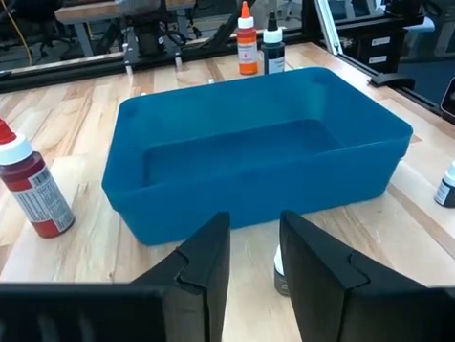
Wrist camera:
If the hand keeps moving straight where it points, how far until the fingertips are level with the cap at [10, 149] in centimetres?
Roughly 13.5 centimeters ahead of the tips.
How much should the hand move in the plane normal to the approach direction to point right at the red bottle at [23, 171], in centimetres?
It's 17.8 centimeters left and 2.9 centimeters down.
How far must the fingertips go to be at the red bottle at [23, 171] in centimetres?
Something like 22.7 centimeters.
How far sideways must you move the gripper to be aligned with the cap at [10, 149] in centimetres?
It comes to 18.1 centimeters left.
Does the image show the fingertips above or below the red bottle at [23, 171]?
The fingertips appear below the red bottle at [23, 171] in the image.
